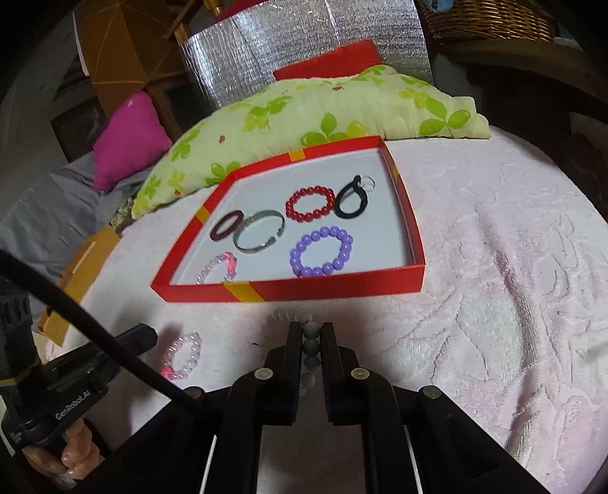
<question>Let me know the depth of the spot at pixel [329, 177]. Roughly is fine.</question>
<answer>30 centimeters</answer>
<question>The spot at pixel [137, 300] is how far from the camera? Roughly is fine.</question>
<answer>26 centimeters</answer>
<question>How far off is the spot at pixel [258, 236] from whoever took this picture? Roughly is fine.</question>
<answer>25 centimeters</answer>
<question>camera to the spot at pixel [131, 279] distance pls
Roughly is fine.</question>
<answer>31 centimeters</answer>
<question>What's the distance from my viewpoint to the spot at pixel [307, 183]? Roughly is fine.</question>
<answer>30 centimeters</answer>
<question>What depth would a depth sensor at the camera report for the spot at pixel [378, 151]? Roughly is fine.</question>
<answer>32 centimeters</answer>
